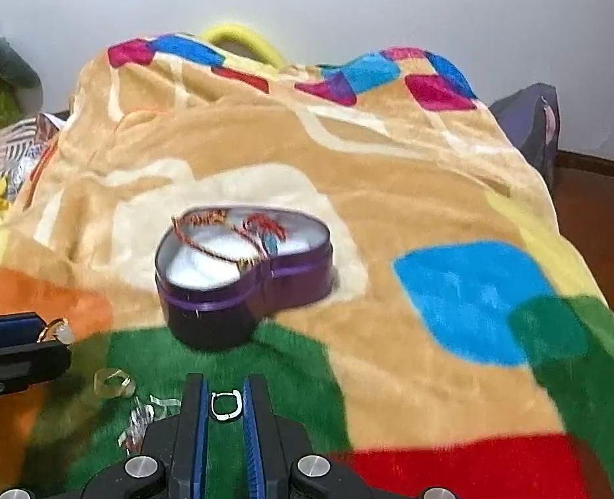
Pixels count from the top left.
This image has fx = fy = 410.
The spot at (383, 188) or the spot at (24, 316), farther from camera? Answer: That would be the spot at (383, 188).
The spot at (10, 145) or the spot at (256, 6), farther from camera? Answer: That would be the spot at (256, 6).
The spot at (304, 358) or the spot at (270, 205), farther from camera? Answer: That would be the spot at (270, 205).
How far into the scene is the spot at (95, 205), counting from the camera (cm)? Answer: I'd say 31.6 cm.
Measure the spot at (10, 145) to the spot at (270, 205), straight line. In cm, please. Answer: Just about 105.1 cm.
The spot at (383, 188) is how far from the spot at (24, 316) (cm)? Answer: Roughly 27.0 cm in a straight line.
